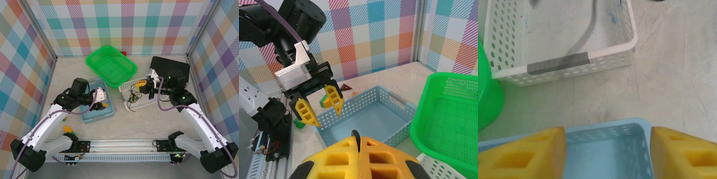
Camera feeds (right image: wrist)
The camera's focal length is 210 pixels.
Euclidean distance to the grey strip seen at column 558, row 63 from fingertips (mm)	182
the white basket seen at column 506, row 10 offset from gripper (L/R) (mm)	left 173
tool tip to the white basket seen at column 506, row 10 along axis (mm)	300
